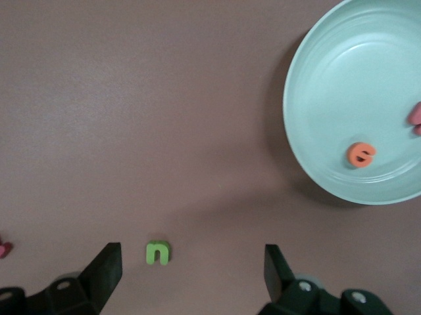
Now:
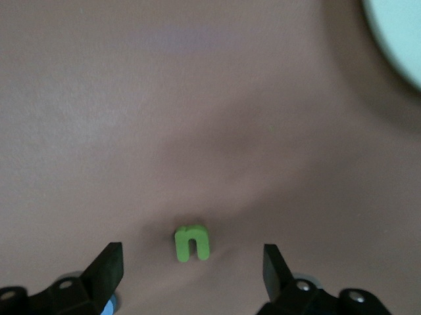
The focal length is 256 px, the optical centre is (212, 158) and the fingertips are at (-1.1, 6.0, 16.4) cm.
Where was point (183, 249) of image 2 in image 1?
[150, 256]
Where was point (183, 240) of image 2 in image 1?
[152, 250]
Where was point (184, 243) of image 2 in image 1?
[151, 252]
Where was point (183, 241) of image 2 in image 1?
[151, 251]
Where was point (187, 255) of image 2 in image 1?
[153, 260]
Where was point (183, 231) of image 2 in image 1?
[152, 244]
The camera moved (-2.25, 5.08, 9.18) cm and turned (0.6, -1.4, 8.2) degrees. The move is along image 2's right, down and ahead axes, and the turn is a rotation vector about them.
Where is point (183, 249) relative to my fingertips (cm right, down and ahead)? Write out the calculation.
Same point in image 1: (150, 256)
Lens distortion: small
With the camera's turn undone = (150, 256) rotated by (-0.6, 1.4, -8.2) degrees = (171, 266)
Shift in y = 266 - 249 = 17 px
Pixels from centre = 266 - 158 = 108 px
Depth = (focal length * move down - pixels from centre * move ahead) / shift = (256 * 5.08 - 108 * 9.18) / 17 = (1300.48 - 991.44) / 17 = 309.04 / 17 = 18.2 cm
Right of the camera = (x - centre x) * depth / focal length = (183 - 212) * 18.2 / 256 = -2.1 cm
Down from the camera = (y - centre y) * depth / focal length = (249 - 158) * 18.2 / 256 = 6.5 cm
Offset = (right, down, depth) - fingertips = (-2.1, 6.5, 18.2) - (-1.1, 6.0, 16.4) = (-1.0, 0.5, 1.8) cm
Between the fingers? no
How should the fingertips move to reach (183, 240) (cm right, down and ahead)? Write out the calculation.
Same point in image 1: (152, 250)
Lens distortion: small
With the camera's turn undone = (152, 250) rotated by (-0.6, 1.4, -8.2) degrees = (172, 260)
Shift in y = 260 - 240 = 20 px
Pixels from centre = 260 - 158 = 102 px
Depth = (focal length * move down - pixels from centre * move ahead) / shift = (256 * 5.08 - 102 * 9.18) / 20 = (1300.48 - 936.36) / 20 = 364.12 / 20 = 18.2 cm
Right of the camera = (x - centre x) * depth / focal length = (183 - 212) * 18.2 / 256 = -2.1 cm
Down from the camera = (y - centre y) * depth / focal length = (240 - 158) * 18.2 / 256 = 5.8 cm
Offset = (right, down, depth) - fingertips = (-2.1, 5.8, 18.2) - (-1.1, 6.0, 16.4) = (-1.0, -0.2, 1.8) cm
Between the fingers? no
